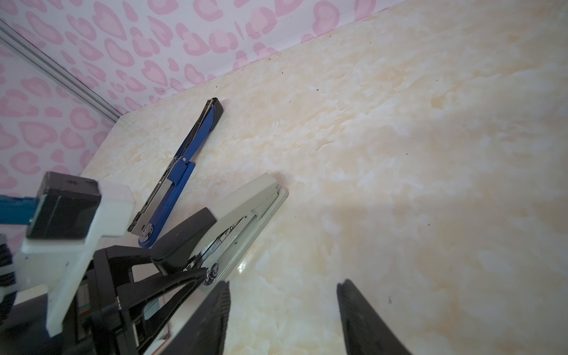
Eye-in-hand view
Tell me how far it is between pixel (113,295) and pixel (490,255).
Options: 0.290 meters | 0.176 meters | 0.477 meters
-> 0.290 meters
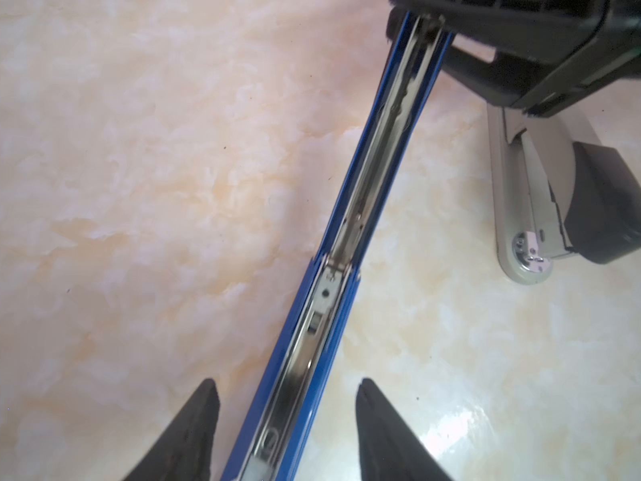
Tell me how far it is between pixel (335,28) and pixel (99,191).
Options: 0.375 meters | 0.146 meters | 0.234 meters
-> 0.234 meters
